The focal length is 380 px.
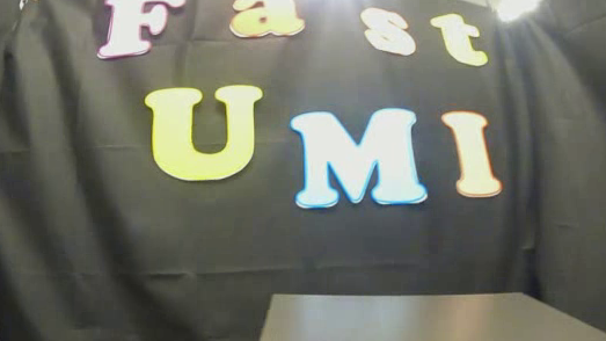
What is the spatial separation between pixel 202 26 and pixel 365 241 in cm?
91.1

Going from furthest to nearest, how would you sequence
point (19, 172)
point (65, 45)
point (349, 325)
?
point (65, 45)
point (19, 172)
point (349, 325)

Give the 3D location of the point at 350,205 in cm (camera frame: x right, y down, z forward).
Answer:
(13.0, 10.7, 103.1)

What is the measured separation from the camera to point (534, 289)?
38.32 inches

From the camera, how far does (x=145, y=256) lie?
0.882 meters

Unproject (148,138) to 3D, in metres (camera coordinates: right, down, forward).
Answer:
(-0.419, -0.117, 0.998)

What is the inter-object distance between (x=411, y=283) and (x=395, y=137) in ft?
1.553

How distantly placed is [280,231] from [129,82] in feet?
2.198

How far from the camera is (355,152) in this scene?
106.7 centimetres

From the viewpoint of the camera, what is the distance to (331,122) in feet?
3.571

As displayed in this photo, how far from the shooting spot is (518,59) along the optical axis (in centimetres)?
119.0

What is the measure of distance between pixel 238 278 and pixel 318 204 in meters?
0.312

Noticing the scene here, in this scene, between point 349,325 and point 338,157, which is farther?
point 338,157

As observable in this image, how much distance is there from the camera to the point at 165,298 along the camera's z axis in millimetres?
863

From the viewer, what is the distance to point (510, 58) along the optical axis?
1.211 metres

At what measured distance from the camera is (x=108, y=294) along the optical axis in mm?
832

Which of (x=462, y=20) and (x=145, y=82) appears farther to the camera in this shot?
(x=462, y=20)

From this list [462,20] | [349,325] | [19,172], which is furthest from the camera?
[462,20]

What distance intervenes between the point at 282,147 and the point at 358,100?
0.285m

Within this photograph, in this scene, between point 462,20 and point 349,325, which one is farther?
point 462,20

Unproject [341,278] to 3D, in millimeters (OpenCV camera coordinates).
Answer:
(108, 327, 976)

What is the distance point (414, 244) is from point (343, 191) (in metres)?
0.257

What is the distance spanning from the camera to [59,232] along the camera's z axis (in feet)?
2.709
